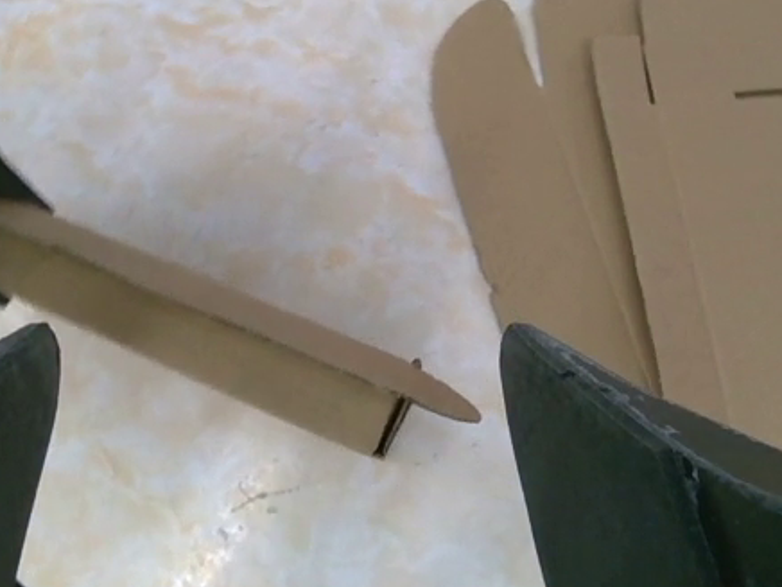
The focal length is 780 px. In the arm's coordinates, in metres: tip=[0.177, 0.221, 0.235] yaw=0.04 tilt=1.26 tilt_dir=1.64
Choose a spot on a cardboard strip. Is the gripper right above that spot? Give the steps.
Cardboard strip: at (244, 347)
Going straight down, the gripper lands at: (308, 411)
Offset right in the picture ≈ -0.017 m
Offset up in the picture ≈ 0.018 m
Picture right, in the arm's axes = (cos(yaw), sin(yaw)) = (cos(0.04), sin(0.04)) = (0.999, 0.040)
Picture up, in the arm's axes = (-sin(yaw), cos(yaw)) = (-0.040, 0.999)
Move = offset right × picture right + offset up × picture up = -0.017 × (0.999, 0.040) + 0.018 × (-0.040, 0.999) = (-0.018, 0.017) m
New position = tip + move = (0.177, 0.221) + (-0.018, 0.017) = (0.159, 0.238) m
Length of the move = √((-0.018)² + 0.017²) = 0.025 m
Lined up (within 0.02 m)? 0.025 ≥ 0.02, so no
